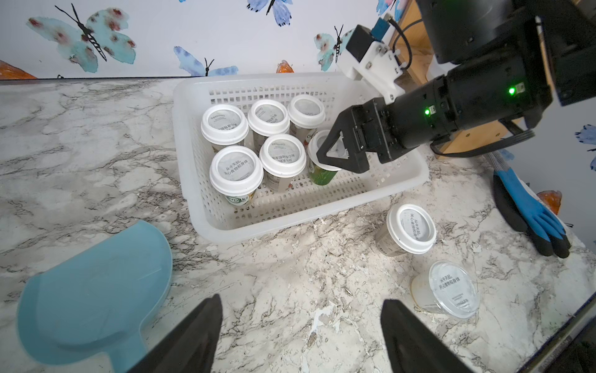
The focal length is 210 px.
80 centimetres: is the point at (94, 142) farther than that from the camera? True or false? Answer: False
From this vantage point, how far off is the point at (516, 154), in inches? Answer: 23.9 inches
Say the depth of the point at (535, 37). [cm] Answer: 13.6 centimetres
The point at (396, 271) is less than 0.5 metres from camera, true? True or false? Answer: True
